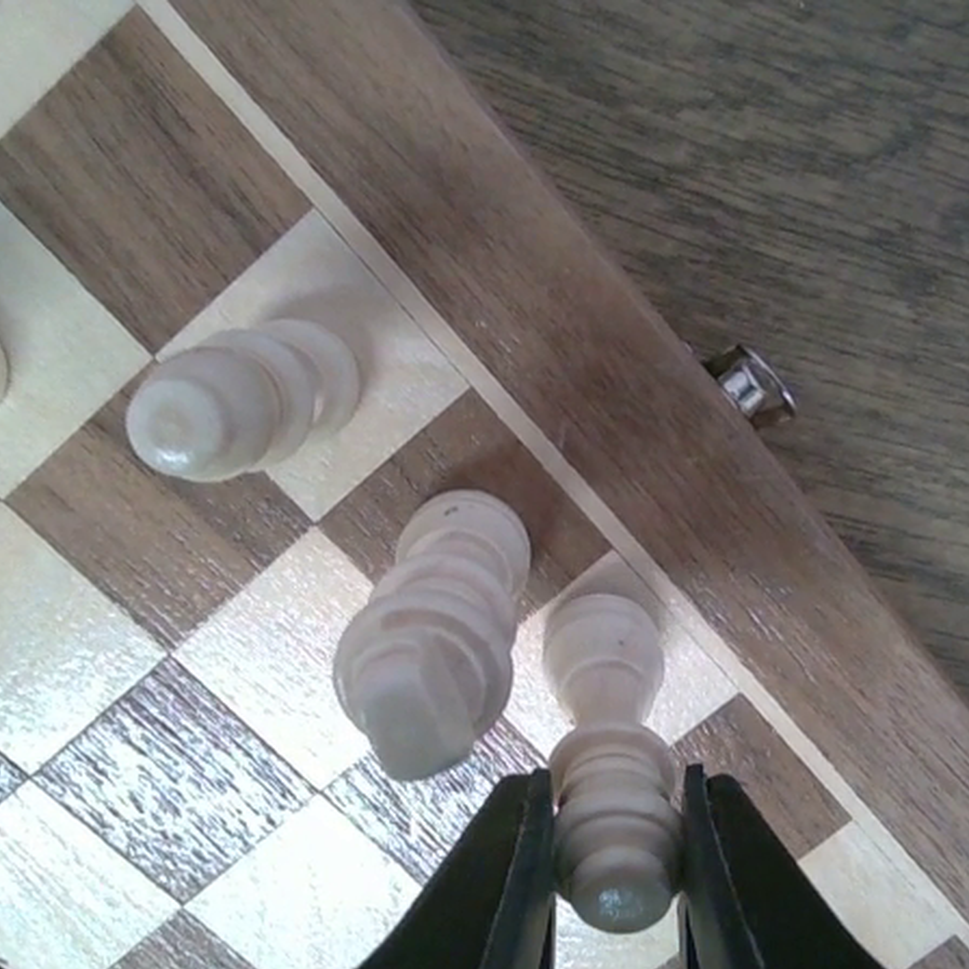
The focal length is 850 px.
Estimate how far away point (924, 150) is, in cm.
13.6
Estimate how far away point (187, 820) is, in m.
0.129
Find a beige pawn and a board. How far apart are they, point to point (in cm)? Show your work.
Beige pawn: at (617, 855), depth ≈ 8.1 cm
Board: at (165, 842), depth ≈ 13.0 cm
Difference across the image ≈ 7.2 cm
Depth difference = 13.0 - 8.1 = 4.9 cm
Straight-line distance = √(difference across the image² + depth difference²) = √(7.2² + 4.9²) = 8.7 cm
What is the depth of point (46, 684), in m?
0.123
